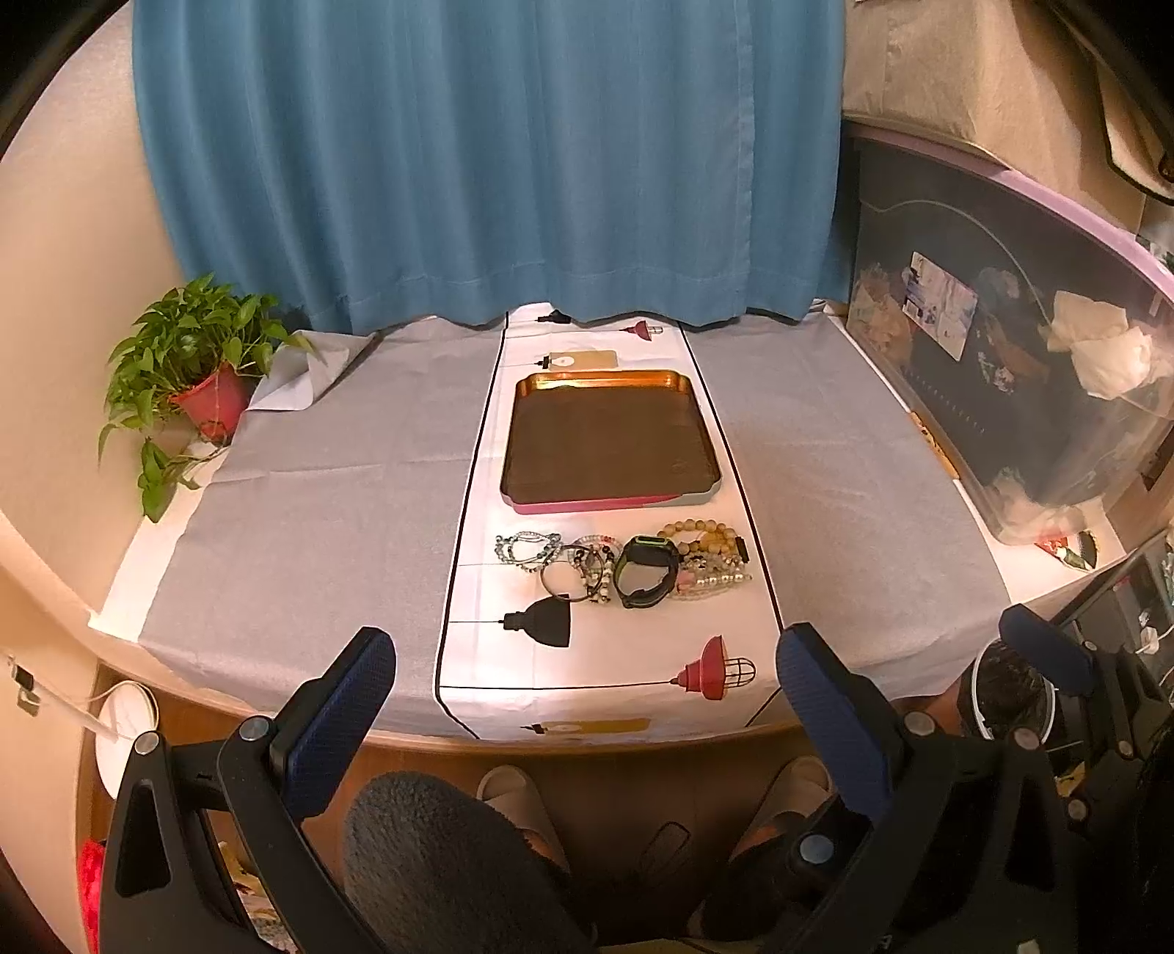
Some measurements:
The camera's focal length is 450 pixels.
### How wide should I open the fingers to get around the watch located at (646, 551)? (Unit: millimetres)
63 millimetres.

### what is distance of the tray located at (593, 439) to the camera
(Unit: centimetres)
58.2 centimetres.

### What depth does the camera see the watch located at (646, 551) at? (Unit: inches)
17.4 inches.

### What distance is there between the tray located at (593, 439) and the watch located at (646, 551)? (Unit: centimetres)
19.7 centimetres.

